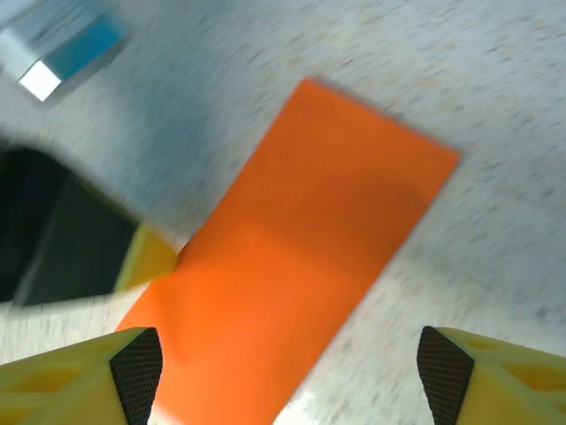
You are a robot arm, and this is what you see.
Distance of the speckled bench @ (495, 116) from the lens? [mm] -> That's 166 mm.
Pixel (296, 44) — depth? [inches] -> The camera is 8.3 in from pixel (296, 44).
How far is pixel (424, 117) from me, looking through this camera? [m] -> 0.178 m from the camera.
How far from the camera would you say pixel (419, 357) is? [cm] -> Looks like 9.3 cm.
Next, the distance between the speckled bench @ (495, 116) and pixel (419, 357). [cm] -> ~13.1 cm
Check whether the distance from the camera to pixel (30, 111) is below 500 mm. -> yes
